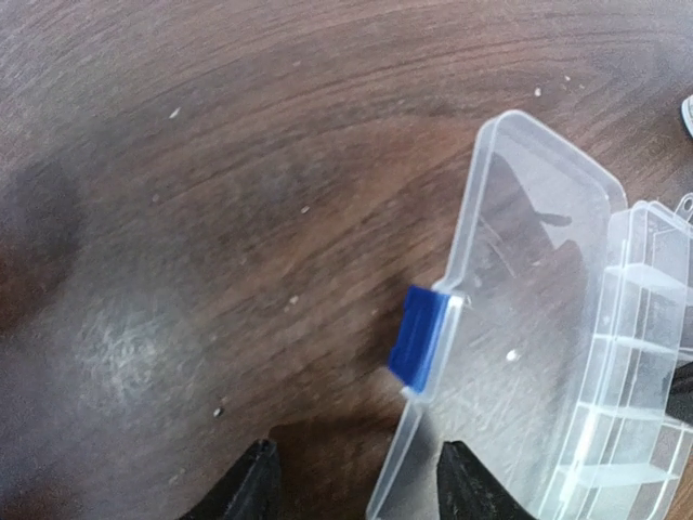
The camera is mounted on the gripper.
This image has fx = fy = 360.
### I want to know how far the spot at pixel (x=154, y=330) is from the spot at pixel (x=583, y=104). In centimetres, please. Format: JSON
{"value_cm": 17.7}

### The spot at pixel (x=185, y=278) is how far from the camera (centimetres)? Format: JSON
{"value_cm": 9.6}

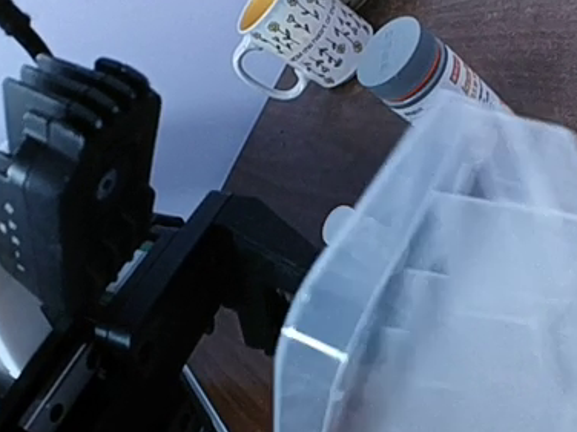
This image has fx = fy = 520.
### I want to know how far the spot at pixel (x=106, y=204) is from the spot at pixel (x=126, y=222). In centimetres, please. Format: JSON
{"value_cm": 1.3}

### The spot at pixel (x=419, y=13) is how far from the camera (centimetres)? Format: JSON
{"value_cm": 48.6}

